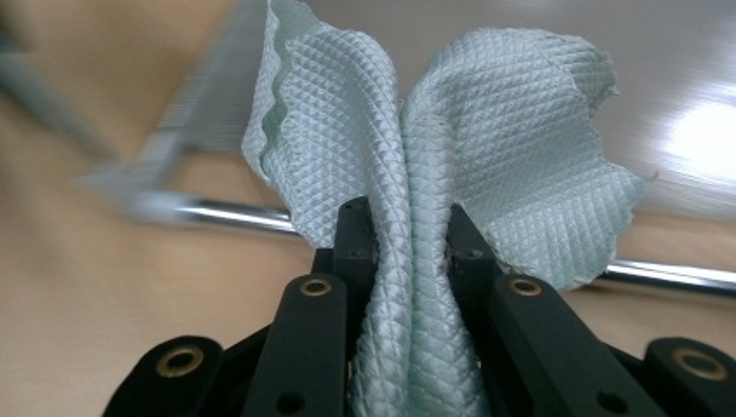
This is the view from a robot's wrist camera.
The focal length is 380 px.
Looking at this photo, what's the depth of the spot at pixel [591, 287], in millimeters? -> approximately 96 millimeters
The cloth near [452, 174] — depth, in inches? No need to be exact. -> approximately 3 inches
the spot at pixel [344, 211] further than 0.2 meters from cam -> no
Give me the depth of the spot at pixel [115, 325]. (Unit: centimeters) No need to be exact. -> approximately 11 centimeters
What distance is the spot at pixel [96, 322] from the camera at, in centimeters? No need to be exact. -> approximately 11 centimeters
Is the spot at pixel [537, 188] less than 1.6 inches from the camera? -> no
